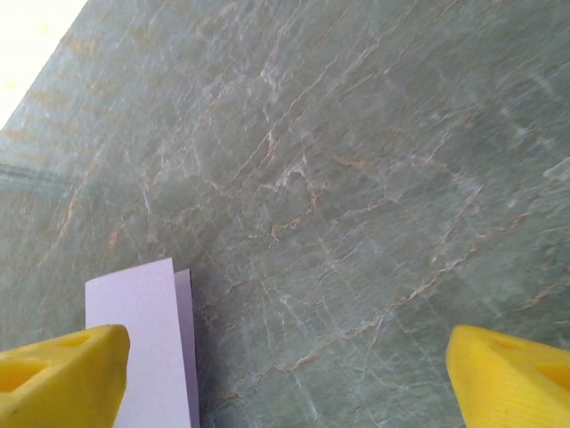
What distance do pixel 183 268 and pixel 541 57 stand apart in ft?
0.750

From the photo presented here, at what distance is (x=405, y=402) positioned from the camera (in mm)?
143

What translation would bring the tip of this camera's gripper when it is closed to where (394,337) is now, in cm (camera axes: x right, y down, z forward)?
(4.5, 1.9, 5.6)

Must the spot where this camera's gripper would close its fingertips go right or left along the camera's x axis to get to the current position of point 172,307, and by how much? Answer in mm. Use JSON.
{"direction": "left", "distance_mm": 67}

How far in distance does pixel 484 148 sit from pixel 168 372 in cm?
19.4

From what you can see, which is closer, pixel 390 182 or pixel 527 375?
pixel 527 375

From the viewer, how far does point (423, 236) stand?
14.8cm

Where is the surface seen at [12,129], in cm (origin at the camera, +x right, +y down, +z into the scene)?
(-47.4, -14.0, 59.3)

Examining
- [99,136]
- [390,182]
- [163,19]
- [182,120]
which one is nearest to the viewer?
[390,182]

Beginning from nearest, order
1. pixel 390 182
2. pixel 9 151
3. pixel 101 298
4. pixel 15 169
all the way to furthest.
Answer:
pixel 390 182 < pixel 101 298 < pixel 15 169 < pixel 9 151

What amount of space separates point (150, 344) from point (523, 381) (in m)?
0.191

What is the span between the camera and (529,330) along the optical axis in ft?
0.398

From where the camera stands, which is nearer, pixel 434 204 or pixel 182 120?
pixel 434 204

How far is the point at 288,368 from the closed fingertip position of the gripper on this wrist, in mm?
99

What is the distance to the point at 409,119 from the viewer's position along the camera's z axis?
0.160 meters

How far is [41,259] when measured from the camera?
0.423 metres

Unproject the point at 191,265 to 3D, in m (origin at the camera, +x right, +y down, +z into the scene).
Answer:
(-0.068, 0.038, 0.241)

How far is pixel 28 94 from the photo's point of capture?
0.569 metres

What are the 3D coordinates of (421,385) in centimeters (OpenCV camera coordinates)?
(5.4, 7.1, 14.0)

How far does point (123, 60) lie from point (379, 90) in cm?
30.3

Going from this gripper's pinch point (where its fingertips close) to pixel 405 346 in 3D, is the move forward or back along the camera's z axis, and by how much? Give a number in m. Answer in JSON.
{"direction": "forward", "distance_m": 0.053}

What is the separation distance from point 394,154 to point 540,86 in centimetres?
5.9

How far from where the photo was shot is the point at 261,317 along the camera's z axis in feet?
0.645

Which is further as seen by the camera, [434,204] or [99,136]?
[99,136]

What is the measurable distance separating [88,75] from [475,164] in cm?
44.1

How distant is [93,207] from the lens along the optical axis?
0.353 m

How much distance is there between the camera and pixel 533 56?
133mm
